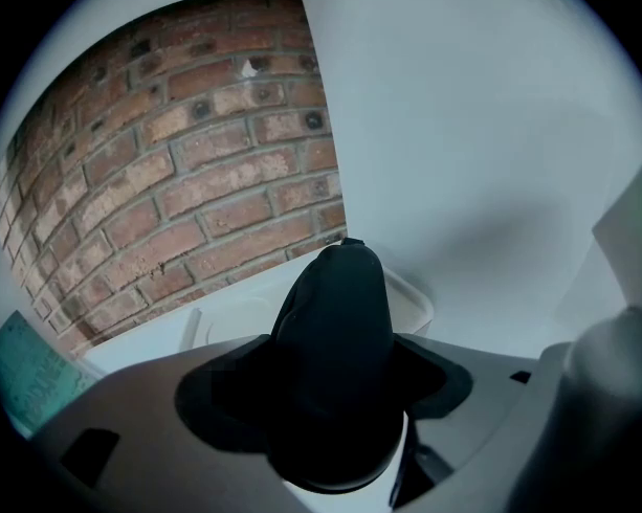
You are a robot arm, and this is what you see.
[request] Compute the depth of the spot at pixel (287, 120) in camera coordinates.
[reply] 207 millimeters.
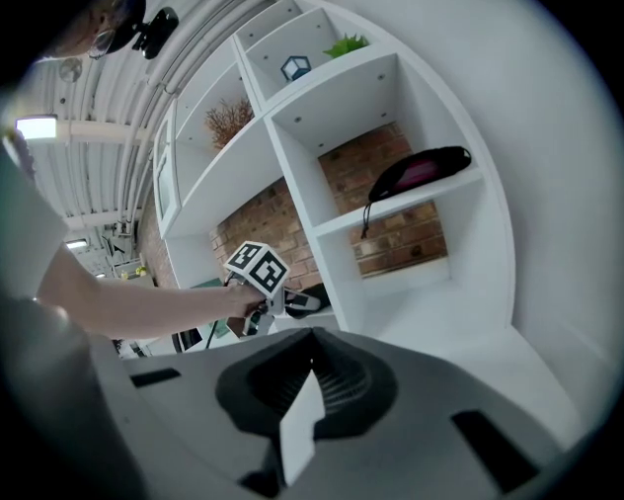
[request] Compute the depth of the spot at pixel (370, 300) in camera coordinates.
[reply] 414 millimeters.
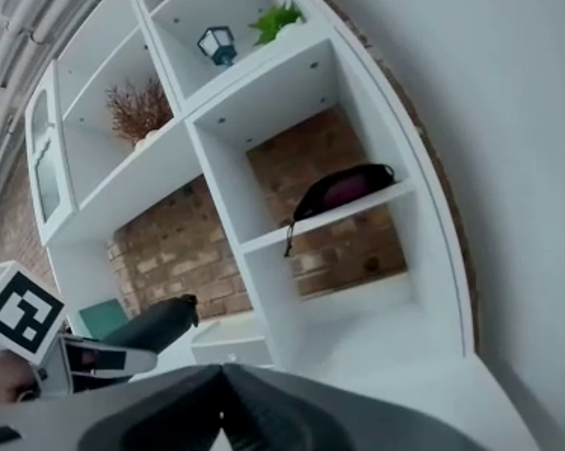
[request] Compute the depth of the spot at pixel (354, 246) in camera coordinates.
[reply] 605 millimeters.
